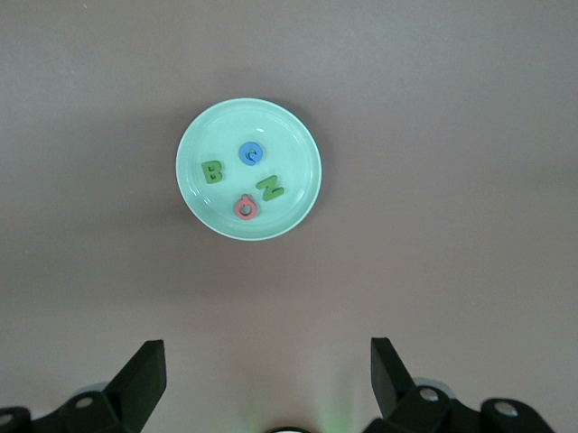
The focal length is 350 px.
From where the picture was taken, point column 261, row 367 is about 63 cm away.
The camera is separated from point column 541, row 198 by 51 cm.
Measured from the camera, the closer of point column 102, row 61 and point column 549, row 346 is point column 102, row 61.
The distance between the lens and point column 506, row 267 is 55 cm.
The scene depth at point column 305, row 190 is 50 cm.
